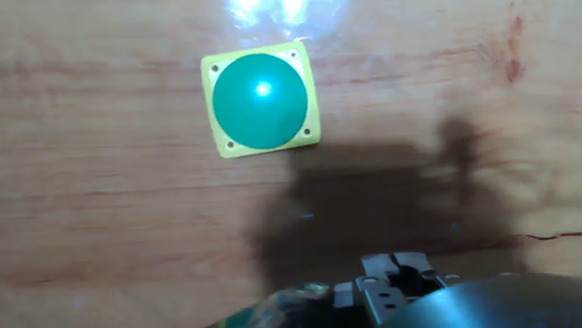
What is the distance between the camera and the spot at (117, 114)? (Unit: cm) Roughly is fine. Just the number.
42

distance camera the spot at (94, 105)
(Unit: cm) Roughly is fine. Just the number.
42

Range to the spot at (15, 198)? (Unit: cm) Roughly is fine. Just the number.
44

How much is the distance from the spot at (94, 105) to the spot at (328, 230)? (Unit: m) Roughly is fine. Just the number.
0.22

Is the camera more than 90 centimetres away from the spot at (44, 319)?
No.

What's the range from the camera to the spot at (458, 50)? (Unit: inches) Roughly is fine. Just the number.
16

